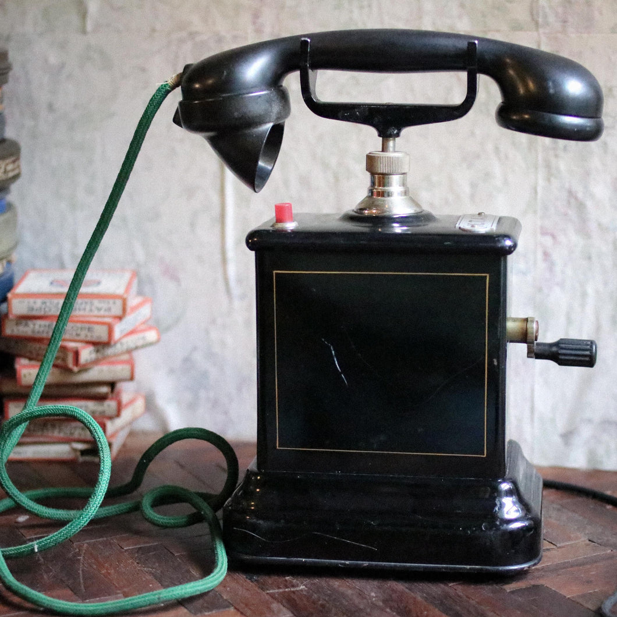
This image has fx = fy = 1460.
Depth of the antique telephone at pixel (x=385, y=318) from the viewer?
826 mm.
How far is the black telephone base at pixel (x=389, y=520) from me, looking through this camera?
828 mm.
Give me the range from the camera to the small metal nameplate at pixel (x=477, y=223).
836 mm.
